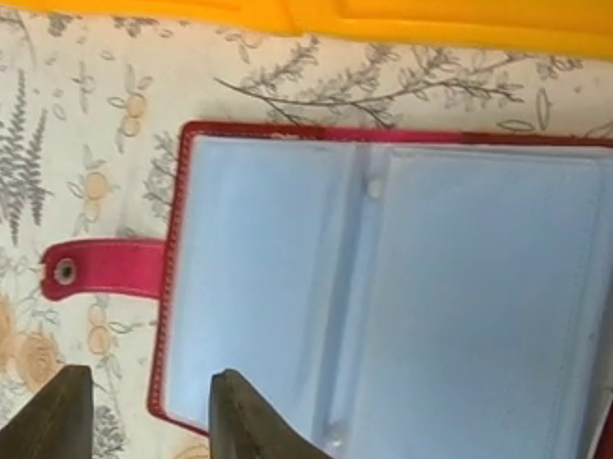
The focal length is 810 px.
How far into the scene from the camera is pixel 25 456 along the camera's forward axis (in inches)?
3.57

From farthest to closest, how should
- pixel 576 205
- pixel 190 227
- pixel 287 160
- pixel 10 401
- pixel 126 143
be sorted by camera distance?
pixel 10 401 > pixel 126 143 > pixel 190 227 > pixel 287 160 > pixel 576 205

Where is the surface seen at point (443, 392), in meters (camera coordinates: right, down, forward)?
(0.033, 0.042, 0.212)

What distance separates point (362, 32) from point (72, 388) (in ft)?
0.399

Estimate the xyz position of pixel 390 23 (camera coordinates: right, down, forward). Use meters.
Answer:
(0.018, -0.048, 0.200)

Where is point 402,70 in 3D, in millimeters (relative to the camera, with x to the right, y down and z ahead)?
(25, -44, 237)

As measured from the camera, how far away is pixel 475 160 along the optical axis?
21.0 cm

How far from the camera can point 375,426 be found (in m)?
0.223

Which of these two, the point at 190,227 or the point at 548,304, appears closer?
the point at 548,304

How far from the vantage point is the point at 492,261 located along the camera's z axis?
206 millimetres

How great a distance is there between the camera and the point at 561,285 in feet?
0.641

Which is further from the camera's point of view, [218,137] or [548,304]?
[218,137]

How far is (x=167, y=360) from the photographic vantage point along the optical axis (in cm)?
27.1

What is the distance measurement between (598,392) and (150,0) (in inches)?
6.53

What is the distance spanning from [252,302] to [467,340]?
0.222 ft

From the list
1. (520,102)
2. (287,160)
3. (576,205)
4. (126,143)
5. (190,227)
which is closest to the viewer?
(576,205)

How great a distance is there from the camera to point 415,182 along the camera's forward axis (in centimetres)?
22.0

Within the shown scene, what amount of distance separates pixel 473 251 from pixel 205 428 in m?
0.107

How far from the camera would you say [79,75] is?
0.322m

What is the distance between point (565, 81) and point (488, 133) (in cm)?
2.1

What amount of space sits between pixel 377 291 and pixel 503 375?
40 mm

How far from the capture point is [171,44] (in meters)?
0.292

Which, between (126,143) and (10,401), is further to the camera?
(10,401)
